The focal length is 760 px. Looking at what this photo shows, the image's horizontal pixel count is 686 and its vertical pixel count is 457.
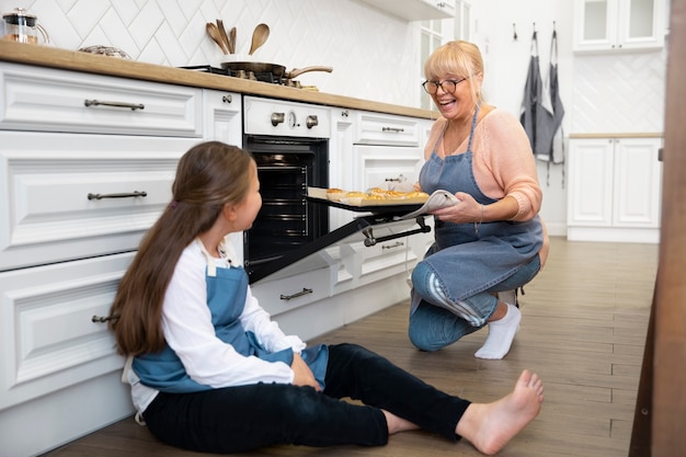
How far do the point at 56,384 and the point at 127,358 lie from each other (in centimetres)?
19

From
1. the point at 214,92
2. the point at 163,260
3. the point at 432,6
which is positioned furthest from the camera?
the point at 432,6

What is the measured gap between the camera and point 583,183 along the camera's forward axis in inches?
257

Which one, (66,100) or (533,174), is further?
(533,174)

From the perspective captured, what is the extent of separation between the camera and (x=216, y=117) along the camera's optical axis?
226cm

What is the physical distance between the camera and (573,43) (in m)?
6.60

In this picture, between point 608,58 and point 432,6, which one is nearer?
point 432,6

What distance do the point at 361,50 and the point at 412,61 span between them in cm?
79

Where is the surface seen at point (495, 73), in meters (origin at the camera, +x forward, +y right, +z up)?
(7.23, 1.45, 1.47)

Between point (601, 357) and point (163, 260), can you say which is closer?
point (163, 260)

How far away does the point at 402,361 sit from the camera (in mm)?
2648

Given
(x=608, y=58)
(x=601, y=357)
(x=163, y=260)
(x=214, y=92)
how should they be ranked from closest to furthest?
(x=163, y=260) → (x=214, y=92) → (x=601, y=357) → (x=608, y=58)

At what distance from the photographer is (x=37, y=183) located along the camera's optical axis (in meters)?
1.69

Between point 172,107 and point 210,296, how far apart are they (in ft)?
1.93

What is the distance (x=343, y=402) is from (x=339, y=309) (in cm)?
144

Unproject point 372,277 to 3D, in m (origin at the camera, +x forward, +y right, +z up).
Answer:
(3.34, 0.13, -0.22)

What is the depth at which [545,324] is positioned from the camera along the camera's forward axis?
10.5 ft

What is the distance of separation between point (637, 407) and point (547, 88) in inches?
227

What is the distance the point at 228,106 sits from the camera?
229 cm

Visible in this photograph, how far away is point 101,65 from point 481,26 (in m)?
5.53

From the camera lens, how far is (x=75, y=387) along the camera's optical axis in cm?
186

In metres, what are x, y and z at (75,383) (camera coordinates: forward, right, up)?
(1.82, -0.64, -0.37)

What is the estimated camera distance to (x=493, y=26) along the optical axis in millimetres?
7180
